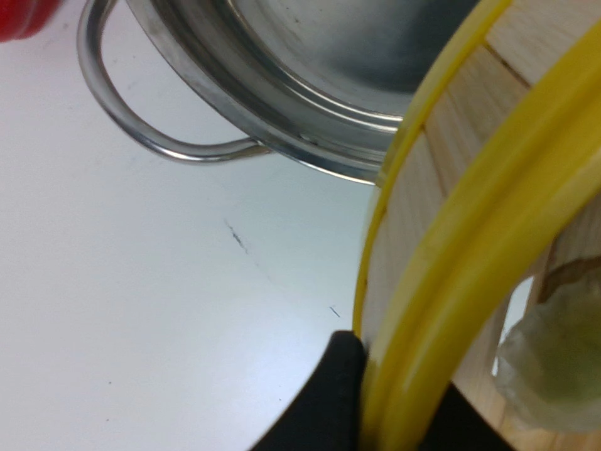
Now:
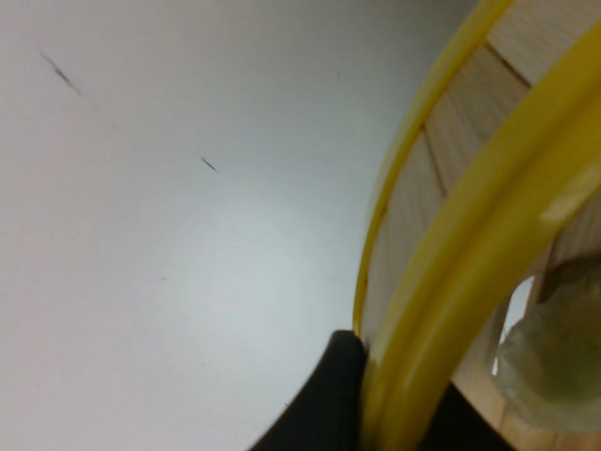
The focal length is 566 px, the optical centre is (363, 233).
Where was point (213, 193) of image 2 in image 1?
hidden
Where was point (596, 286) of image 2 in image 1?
moved
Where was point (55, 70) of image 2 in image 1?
[237, 238]
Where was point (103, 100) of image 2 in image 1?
[270, 264]
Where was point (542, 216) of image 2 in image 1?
moved
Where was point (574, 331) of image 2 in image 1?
moved
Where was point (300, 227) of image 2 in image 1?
hidden
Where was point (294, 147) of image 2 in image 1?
hidden
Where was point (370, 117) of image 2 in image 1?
hidden
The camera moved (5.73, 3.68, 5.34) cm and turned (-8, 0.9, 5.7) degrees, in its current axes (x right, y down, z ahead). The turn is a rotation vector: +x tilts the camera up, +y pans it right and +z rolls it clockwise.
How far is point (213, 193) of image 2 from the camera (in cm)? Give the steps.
In image 1: hidden, so can't triangulate
Depth ≈ 25.7 cm
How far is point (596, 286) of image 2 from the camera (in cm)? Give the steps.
In image 1: it moved, so can't triangulate
Depth ≈ 13.7 cm
